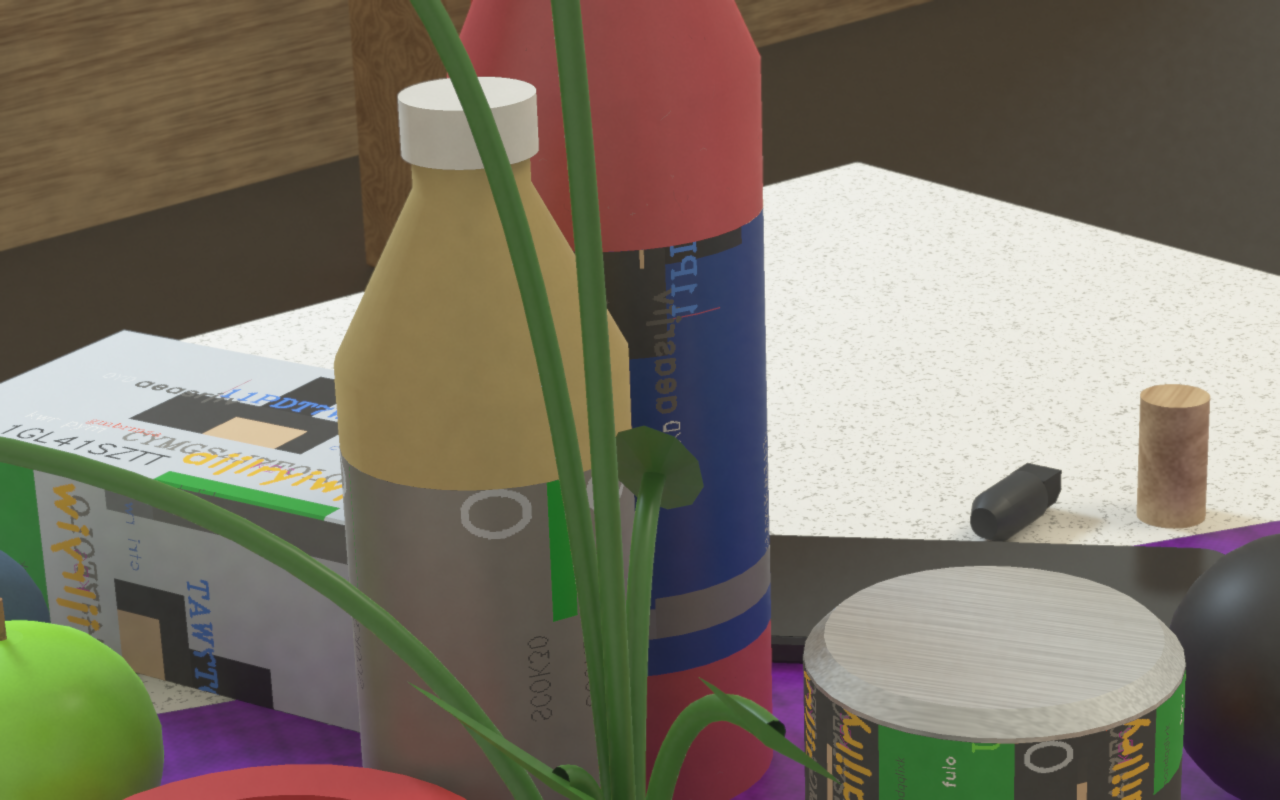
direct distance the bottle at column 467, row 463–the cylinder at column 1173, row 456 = 33 centimetres
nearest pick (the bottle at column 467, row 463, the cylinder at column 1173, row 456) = the bottle
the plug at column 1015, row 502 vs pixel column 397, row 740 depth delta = 23 centimetres
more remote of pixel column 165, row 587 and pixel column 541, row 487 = pixel column 165, row 587
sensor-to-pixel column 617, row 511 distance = 42 centimetres
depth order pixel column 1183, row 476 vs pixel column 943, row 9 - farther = pixel column 943, row 9
